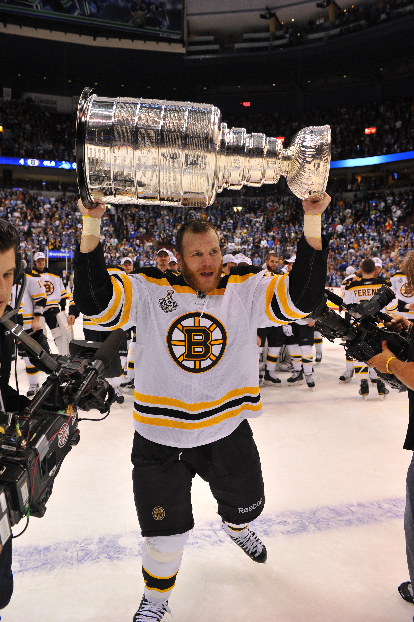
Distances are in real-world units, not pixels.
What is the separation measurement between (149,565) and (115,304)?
1186mm

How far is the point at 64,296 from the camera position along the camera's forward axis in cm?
633

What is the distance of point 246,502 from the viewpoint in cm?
207

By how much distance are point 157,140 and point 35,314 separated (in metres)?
4.60

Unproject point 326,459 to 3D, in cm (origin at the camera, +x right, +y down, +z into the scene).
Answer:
(106, 132, 370)

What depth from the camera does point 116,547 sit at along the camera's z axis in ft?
8.20

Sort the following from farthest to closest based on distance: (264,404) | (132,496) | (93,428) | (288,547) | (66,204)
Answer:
(66,204) → (264,404) → (93,428) → (132,496) → (288,547)

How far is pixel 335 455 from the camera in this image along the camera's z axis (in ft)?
12.4

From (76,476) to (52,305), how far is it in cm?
325

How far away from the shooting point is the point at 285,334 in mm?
6191

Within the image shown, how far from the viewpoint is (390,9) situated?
19703 millimetres

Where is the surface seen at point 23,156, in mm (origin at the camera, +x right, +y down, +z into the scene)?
(-11310, -9535, 25547)

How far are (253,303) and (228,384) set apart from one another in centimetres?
41

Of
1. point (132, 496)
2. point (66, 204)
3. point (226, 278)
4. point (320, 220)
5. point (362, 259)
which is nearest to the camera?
point (320, 220)

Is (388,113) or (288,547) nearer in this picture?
(288,547)

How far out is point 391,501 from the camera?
3.03 metres

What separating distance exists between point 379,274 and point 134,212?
63.3ft

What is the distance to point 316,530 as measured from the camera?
270 cm

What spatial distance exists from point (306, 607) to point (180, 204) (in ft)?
6.63

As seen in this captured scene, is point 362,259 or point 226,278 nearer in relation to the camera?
point 226,278

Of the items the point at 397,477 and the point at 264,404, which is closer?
the point at 397,477

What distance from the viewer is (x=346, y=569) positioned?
7.63 ft

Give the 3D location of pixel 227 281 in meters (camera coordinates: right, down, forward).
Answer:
(0.10, -0.15, 2.04)
